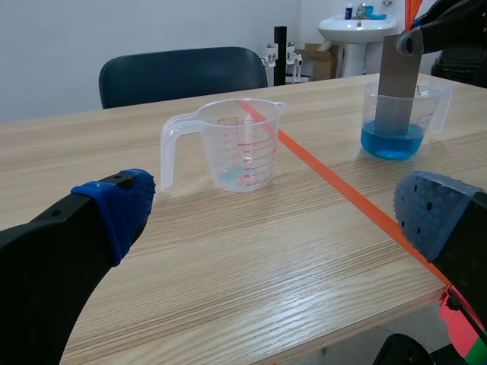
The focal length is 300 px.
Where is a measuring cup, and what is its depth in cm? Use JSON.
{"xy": [231, 142], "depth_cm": 29.9}
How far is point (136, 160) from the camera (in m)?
0.416
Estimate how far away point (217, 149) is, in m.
0.310
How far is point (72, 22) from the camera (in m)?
1.708
